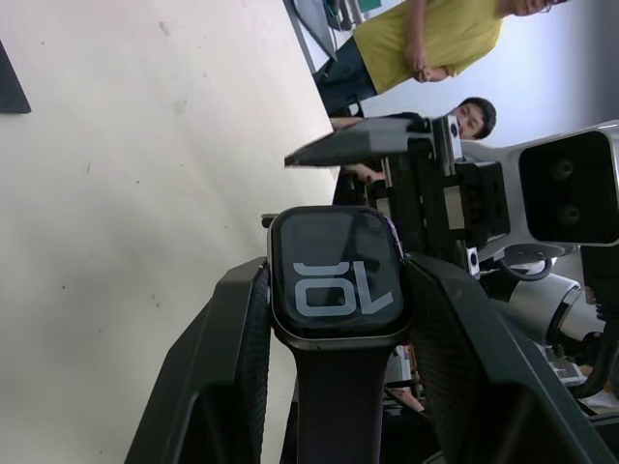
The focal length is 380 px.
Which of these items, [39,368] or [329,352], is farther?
[39,368]

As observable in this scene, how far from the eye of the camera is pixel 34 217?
0.136 meters

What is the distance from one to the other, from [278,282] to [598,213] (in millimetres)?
127

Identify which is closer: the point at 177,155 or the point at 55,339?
the point at 55,339

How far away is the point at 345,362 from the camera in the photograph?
3.36 inches

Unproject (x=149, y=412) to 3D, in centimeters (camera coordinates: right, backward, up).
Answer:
(-2.4, -5.7, -2.8)

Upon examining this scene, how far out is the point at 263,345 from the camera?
0.085 m

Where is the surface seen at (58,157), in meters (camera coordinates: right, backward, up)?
(-0.100, -0.151, 0.030)

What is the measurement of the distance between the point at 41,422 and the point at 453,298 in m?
0.132

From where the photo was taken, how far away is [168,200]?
0.676 feet

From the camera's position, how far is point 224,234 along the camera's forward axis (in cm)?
25.0

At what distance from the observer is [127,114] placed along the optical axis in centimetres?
19.4

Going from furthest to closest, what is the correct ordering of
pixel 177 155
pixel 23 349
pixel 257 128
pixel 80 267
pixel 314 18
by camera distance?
1. pixel 314 18
2. pixel 257 128
3. pixel 177 155
4. pixel 80 267
5. pixel 23 349

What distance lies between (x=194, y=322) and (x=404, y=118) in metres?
0.136

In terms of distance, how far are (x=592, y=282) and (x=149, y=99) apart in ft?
0.772

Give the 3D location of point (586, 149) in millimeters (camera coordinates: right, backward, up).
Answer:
(105, -141, 31)

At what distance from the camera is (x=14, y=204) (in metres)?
0.131

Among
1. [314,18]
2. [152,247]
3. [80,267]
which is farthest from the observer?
[314,18]

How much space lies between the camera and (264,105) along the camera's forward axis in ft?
1.248

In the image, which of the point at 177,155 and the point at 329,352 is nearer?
the point at 329,352

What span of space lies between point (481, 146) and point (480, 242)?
1.98 inches

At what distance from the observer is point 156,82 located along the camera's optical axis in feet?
0.732

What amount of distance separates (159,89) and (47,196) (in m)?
0.109
